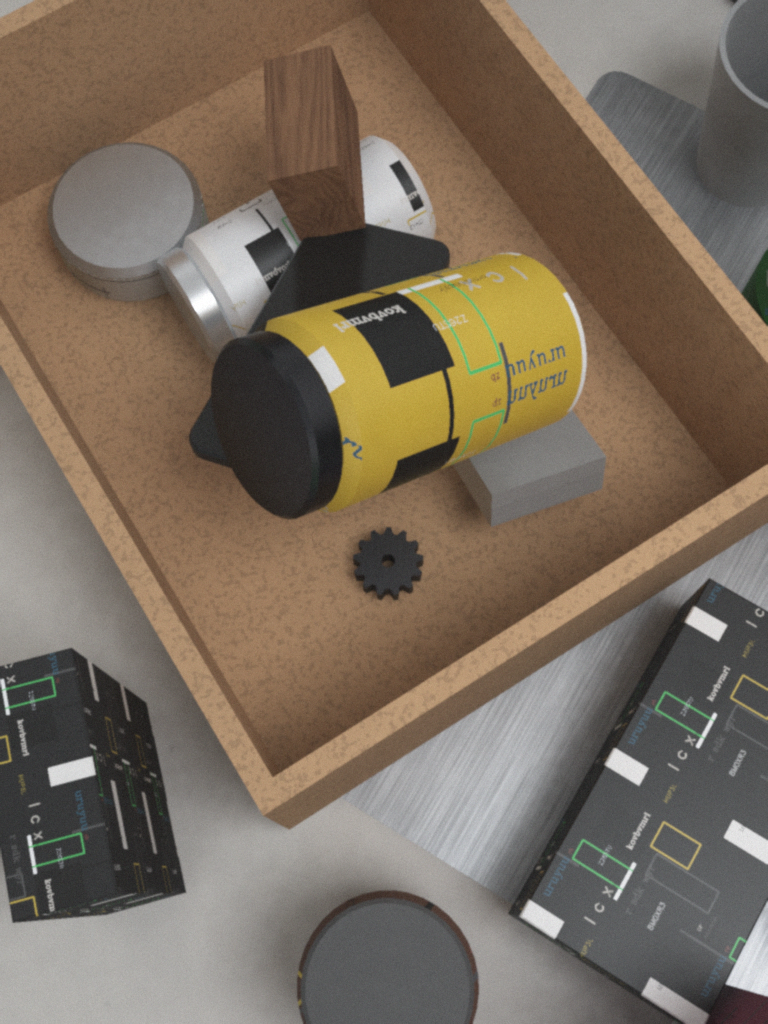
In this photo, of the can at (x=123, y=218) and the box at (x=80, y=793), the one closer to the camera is the box.
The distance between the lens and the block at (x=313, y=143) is 0.56 meters.
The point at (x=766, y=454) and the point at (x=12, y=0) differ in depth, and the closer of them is the point at (x=766, y=454).
